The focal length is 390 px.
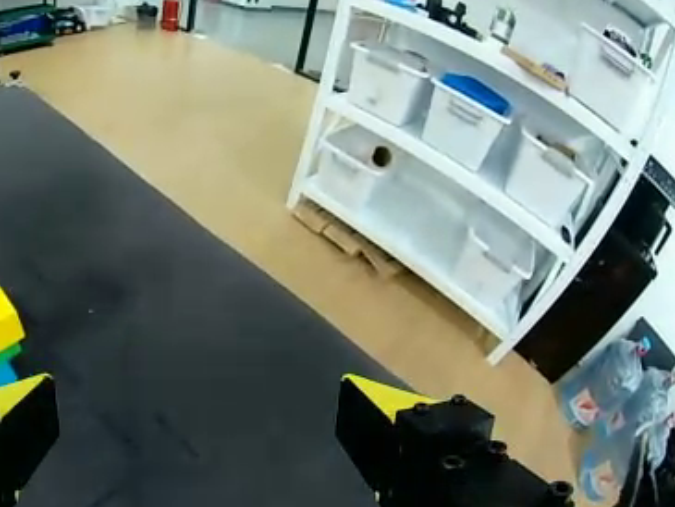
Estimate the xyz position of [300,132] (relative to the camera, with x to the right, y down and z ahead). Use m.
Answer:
(-0.203, -0.739, 2.321)

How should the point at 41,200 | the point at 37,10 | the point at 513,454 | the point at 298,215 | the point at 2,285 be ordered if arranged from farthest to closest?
the point at 37,10 > the point at 298,215 > the point at 513,454 > the point at 41,200 > the point at 2,285

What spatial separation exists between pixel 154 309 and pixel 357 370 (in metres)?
0.20

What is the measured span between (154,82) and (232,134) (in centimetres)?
87.2

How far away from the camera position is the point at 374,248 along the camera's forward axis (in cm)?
162.4

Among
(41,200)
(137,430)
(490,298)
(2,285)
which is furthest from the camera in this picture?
(490,298)

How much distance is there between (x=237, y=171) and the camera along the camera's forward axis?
181.8cm

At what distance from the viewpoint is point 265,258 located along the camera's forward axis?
57.48 inches

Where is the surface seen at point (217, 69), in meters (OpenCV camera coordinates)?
(-0.874, -1.471, 2.755)

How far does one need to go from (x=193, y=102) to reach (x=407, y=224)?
157.1 cm

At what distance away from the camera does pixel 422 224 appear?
1651 mm

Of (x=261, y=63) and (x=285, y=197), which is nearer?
(x=285, y=197)

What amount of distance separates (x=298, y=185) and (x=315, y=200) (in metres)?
0.11

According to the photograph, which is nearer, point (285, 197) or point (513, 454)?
point (513, 454)

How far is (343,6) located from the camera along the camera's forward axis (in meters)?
1.19

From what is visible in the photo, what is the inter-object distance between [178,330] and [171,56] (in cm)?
321.5

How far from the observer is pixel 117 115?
1.87 m

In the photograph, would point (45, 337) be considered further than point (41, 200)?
No

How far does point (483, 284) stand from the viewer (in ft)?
4.65

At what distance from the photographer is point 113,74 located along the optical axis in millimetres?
2245

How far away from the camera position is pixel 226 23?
327.7 centimetres

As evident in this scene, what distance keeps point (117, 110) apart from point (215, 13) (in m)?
2.09

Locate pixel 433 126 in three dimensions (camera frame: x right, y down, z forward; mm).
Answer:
(346, -413, 1256)
